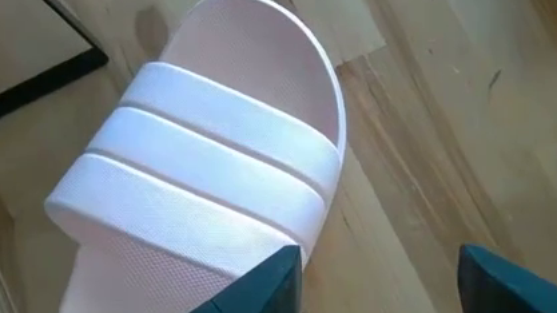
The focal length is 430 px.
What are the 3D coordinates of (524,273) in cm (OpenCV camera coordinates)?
(4.9, 2.3, 7.9)

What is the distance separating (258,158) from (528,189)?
0.475 feet

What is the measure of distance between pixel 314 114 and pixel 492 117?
0.10 m

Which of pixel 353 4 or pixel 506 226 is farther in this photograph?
pixel 353 4

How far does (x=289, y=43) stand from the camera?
0.21 meters

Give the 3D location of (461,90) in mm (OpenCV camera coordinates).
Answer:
(100, -36, 226)

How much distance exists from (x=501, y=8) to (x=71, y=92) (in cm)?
23.6

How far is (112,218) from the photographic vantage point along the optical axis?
15.9cm

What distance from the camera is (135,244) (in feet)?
0.52

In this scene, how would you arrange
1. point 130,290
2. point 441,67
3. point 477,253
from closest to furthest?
point 477,253
point 130,290
point 441,67

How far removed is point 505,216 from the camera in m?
0.21

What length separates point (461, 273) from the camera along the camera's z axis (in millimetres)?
97

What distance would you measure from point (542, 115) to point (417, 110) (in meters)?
0.07

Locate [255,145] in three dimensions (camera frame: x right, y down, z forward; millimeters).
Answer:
(-8, -4, 173)

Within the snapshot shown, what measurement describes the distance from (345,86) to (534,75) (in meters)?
0.11

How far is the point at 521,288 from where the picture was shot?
0.236ft

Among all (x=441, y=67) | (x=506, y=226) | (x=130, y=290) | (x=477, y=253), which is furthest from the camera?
(x=441, y=67)

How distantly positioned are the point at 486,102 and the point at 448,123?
0.03 m

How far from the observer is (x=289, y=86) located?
0.21 m

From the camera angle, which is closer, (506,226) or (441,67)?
(506,226)

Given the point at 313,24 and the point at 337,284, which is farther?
the point at 313,24

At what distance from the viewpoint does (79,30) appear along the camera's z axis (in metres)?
0.25

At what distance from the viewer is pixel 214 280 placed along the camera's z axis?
6.11 inches
